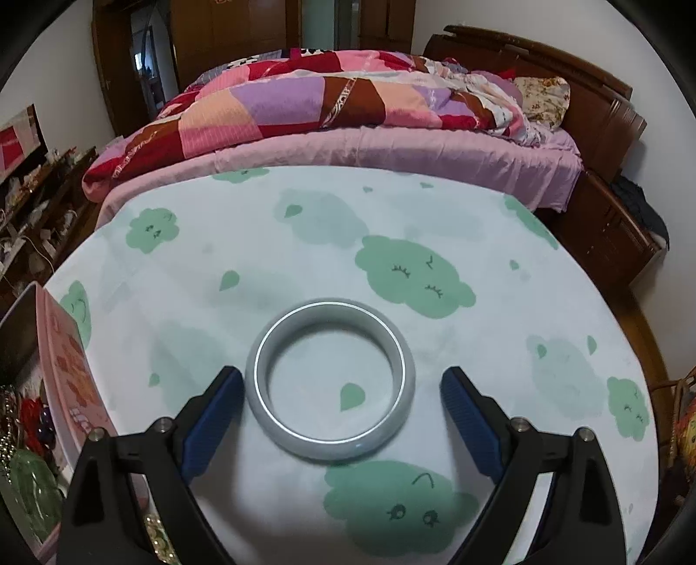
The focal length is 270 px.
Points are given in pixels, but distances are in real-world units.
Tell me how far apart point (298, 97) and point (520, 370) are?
738mm

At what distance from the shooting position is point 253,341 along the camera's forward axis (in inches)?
4.81

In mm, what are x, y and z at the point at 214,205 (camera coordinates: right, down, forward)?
(-94, -68, 177)

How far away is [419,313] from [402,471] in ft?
0.248

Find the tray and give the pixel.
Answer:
(65,370)

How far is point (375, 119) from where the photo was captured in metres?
0.622

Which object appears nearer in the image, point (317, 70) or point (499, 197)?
point (499, 197)

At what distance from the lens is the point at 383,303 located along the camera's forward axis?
13.2cm

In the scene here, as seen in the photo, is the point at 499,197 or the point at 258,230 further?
the point at 499,197

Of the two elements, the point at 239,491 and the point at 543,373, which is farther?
the point at 543,373

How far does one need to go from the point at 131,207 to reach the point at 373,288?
0.232 m

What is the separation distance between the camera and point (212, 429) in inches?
3.08

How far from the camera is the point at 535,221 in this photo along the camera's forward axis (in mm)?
171

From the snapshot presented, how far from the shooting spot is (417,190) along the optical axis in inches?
7.21

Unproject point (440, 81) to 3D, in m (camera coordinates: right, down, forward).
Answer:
(0.401, -0.860, 0.748)

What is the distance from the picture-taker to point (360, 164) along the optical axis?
63.5 cm

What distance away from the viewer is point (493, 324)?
0.405 ft

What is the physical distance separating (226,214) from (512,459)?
0.664 ft
